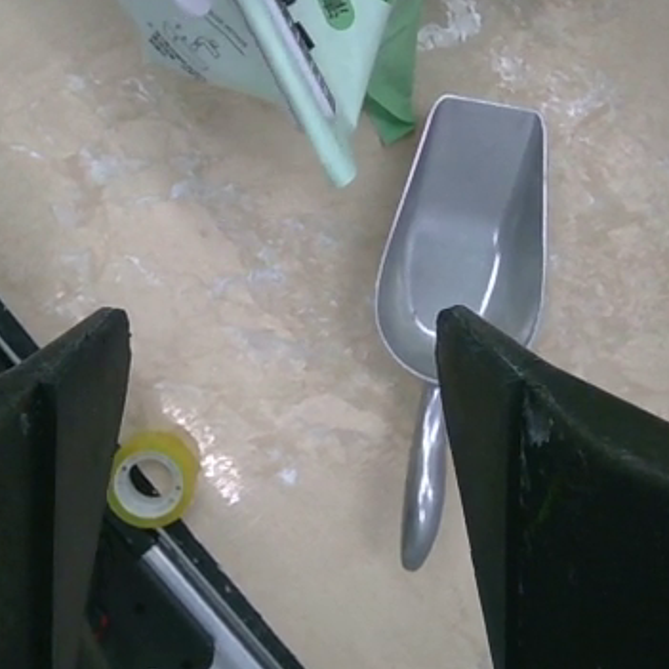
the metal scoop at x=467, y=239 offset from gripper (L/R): 3.8 in to the right
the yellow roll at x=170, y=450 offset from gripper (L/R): 2.4 in to the left
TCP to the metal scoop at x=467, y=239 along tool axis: 6.5 in
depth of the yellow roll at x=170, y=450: 15.4 in
